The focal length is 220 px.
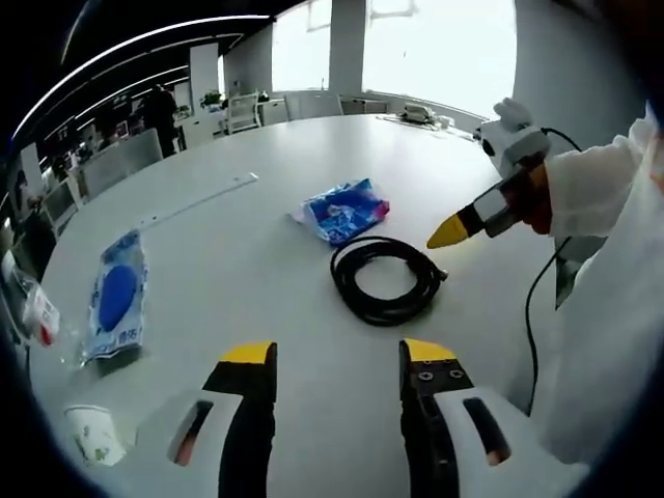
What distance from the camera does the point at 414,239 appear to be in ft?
0.944

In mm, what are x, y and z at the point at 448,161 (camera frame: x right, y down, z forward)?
(349, -269, 595)

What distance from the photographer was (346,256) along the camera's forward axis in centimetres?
24.2

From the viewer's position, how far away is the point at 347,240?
0.277 metres

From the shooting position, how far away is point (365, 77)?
2104mm

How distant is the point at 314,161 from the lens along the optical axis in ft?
1.639

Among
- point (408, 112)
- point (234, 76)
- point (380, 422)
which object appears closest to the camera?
point (380, 422)

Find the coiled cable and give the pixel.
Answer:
(386,280)

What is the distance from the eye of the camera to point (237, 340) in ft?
0.557

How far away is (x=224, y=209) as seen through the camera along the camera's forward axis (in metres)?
0.331

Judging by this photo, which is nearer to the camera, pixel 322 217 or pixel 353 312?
pixel 353 312

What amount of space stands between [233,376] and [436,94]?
98.59 inches

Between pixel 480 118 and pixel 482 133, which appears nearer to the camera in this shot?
pixel 482 133

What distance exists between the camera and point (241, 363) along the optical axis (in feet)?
0.259

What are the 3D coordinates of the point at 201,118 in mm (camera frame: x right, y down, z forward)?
(-1843, -1718, 2155)

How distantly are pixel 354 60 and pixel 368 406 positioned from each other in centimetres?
313.0

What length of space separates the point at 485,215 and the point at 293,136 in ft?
2.360

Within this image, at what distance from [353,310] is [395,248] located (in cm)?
9.2
